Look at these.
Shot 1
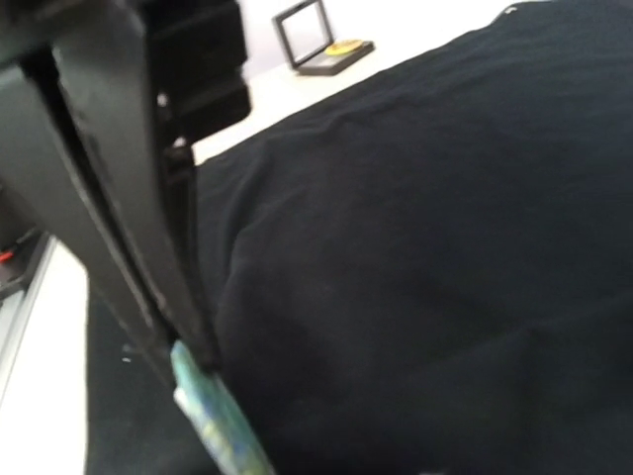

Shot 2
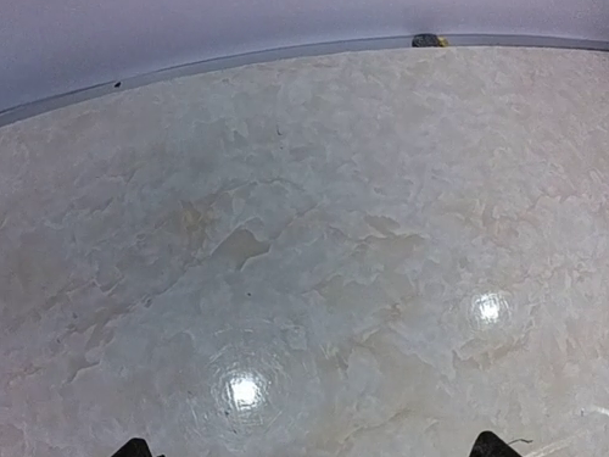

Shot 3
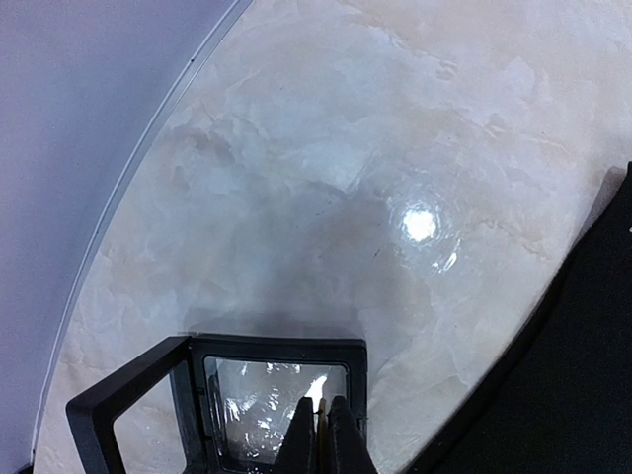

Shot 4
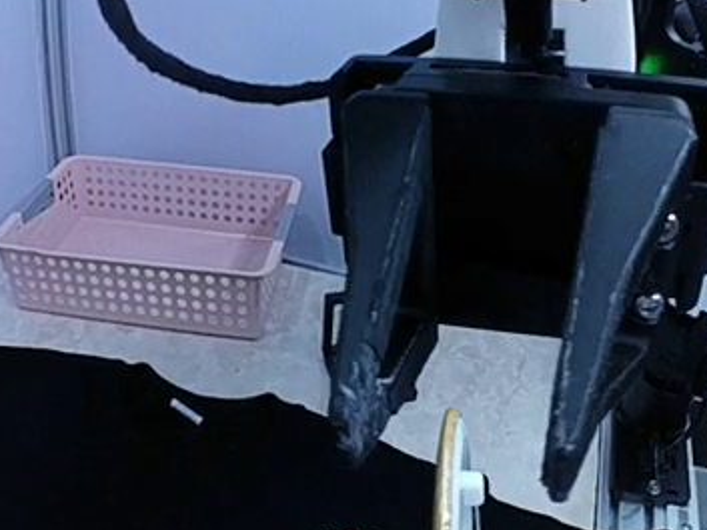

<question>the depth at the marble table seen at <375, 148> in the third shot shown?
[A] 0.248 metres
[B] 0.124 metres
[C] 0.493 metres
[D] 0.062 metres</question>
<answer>B</answer>
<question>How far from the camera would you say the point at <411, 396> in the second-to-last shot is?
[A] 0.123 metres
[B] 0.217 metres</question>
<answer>A</answer>
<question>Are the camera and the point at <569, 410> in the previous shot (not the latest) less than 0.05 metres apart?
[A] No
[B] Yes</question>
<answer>A</answer>
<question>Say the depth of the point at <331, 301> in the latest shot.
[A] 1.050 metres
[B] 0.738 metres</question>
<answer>B</answer>
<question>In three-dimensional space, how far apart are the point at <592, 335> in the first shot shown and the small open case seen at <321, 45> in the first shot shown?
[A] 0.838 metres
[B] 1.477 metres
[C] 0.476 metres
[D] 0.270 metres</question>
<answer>C</answer>
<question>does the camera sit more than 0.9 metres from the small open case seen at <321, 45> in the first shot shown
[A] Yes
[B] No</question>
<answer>B</answer>
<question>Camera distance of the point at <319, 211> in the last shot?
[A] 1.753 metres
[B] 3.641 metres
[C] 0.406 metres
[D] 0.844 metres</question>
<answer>D</answer>
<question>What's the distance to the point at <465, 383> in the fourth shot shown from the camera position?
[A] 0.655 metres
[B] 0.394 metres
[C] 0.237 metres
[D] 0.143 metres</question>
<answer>A</answer>
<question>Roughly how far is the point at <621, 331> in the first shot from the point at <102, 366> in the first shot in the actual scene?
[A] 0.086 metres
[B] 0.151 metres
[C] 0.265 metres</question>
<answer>C</answer>
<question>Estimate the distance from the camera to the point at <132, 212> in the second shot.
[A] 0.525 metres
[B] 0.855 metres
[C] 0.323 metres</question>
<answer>C</answer>
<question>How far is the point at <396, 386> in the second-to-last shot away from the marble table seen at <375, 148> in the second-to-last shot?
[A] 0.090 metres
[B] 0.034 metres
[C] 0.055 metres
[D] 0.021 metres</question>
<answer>A</answer>
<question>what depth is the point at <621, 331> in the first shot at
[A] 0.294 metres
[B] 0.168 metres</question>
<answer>B</answer>
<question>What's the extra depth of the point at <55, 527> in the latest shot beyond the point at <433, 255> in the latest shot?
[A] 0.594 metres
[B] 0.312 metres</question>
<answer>B</answer>
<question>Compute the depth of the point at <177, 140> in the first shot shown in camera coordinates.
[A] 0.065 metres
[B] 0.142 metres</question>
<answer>B</answer>
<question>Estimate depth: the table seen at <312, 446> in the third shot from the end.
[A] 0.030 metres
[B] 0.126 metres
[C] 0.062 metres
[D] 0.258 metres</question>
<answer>D</answer>
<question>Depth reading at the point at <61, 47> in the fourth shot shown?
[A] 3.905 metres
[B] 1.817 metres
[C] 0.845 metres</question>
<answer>C</answer>
